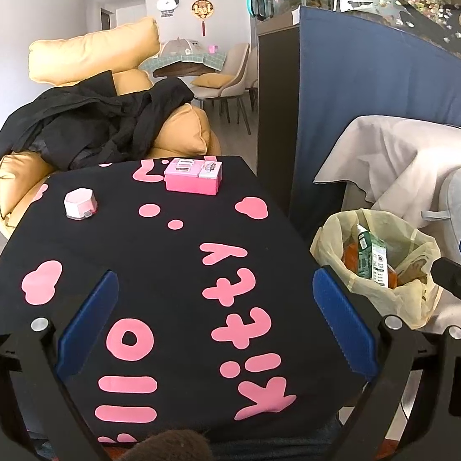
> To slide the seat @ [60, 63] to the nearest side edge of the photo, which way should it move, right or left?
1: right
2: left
2: left
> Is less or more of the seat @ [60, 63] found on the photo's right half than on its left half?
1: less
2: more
1: less
